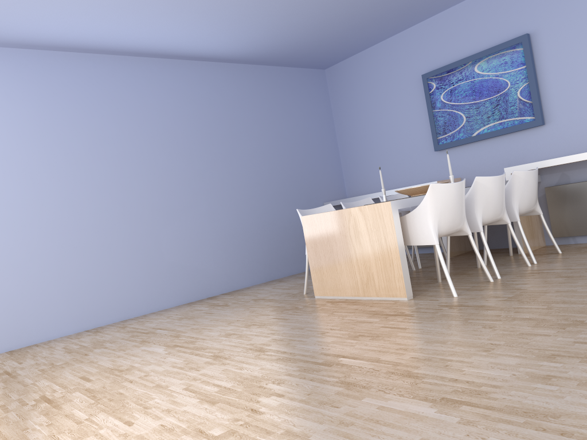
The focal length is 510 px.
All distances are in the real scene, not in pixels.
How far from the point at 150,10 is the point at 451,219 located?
307 cm

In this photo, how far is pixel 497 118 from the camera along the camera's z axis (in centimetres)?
528

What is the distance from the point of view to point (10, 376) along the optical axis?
3405mm

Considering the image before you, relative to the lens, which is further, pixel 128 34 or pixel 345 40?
pixel 345 40

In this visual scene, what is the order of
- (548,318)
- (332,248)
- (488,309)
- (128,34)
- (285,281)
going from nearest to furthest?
(548,318) → (488,309) → (332,248) → (128,34) → (285,281)

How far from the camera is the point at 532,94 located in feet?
16.3

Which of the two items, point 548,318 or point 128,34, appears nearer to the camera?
point 548,318

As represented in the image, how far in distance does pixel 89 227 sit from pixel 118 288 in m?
0.67

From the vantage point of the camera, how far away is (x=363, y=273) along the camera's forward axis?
12.9 feet

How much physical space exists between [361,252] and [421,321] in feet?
3.38

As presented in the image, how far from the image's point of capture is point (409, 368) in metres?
2.19

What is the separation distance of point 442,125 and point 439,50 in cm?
84

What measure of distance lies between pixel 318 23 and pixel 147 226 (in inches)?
110

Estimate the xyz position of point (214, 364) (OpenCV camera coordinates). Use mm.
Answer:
(-436, 797, 2810)

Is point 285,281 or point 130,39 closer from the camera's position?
point 130,39

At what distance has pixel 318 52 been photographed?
6376 millimetres

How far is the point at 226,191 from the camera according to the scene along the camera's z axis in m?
5.95

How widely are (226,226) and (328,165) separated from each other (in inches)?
74.0

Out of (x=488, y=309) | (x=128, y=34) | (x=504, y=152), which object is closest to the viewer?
(x=488, y=309)

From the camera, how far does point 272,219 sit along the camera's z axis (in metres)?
6.33

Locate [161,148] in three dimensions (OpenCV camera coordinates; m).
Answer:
(-1.43, -0.77, 5.49)

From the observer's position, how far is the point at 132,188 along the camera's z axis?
5244 mm

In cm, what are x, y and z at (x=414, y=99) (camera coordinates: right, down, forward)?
(146, -144, 611)
